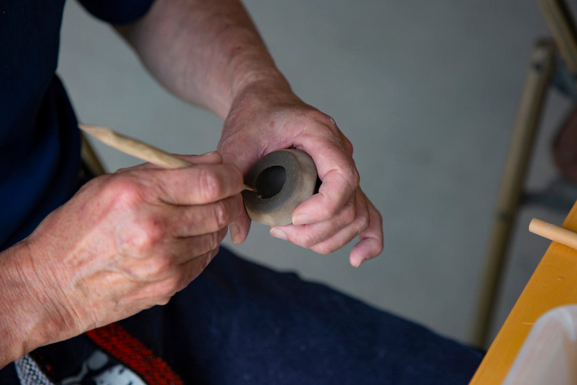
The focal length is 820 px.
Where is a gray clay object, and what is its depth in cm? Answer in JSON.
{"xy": [279, 186], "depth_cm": 73.7}
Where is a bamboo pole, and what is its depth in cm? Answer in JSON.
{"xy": [512, 181], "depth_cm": 124.5}
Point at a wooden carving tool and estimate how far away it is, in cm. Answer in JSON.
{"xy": [140, 148], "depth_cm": 60.2}
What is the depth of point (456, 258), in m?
1.717
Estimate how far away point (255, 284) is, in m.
0.927
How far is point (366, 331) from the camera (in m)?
0.894
